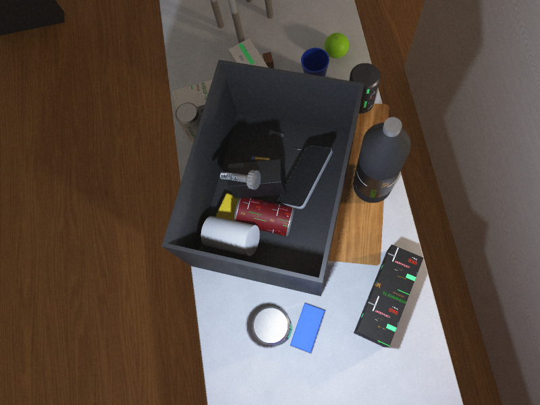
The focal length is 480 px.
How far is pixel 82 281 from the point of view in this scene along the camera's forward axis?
1.949 m

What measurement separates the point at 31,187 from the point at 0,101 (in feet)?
1.567

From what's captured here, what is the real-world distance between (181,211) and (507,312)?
110.5cm

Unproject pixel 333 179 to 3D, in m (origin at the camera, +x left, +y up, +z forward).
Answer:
(-0.148, 0.054, 1.126)

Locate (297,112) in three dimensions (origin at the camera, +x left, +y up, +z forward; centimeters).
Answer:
(-6.3, 20.8, 112.0)

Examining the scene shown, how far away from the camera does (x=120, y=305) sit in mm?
1907

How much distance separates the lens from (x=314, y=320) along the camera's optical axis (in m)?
1.015

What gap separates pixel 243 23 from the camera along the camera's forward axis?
1.278 m

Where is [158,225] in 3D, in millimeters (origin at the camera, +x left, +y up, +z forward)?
(459, -96, 1990)

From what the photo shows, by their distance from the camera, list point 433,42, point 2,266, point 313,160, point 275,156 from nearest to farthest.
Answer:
point 313,160, point 275,156, point 433,42, point 2,266

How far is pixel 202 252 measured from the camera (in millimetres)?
880

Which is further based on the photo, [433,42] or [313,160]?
[433,42]

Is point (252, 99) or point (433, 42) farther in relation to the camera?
point (433, 42)

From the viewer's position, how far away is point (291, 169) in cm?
114.3

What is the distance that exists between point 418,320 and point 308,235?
294mm

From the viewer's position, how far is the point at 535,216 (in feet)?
3.978

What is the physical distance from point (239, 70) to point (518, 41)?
66.9 centimetres

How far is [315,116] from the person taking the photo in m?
1.118

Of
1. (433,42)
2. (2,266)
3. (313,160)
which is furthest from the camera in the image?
(2,266)

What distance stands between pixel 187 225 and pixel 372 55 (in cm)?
146.9

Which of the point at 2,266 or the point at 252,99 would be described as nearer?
the point at 252,99

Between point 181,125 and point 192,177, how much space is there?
0.175 meters

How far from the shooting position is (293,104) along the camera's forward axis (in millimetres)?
1087
